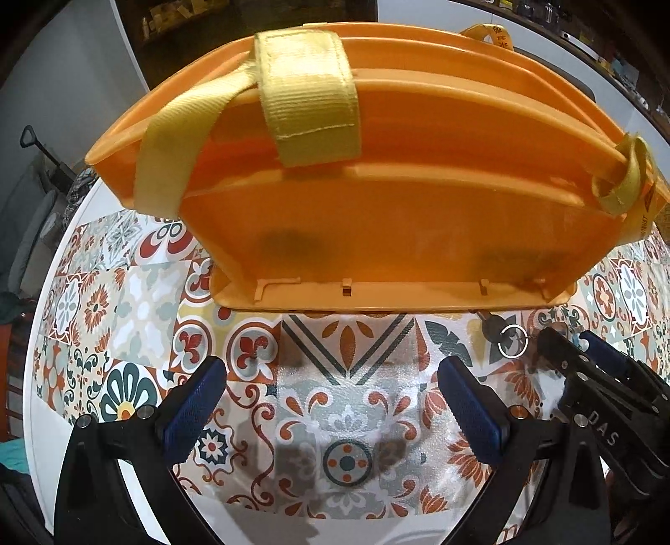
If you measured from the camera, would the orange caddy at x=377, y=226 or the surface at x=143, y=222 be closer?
the orange caddy at x=377, y=226
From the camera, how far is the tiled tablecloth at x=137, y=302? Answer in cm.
19.4 centimetres
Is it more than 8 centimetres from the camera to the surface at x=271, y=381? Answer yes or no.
yes
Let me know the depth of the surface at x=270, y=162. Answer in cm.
6.8 centimetres
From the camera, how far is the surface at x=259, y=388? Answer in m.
0.155 metres
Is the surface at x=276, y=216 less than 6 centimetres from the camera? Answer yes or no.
no
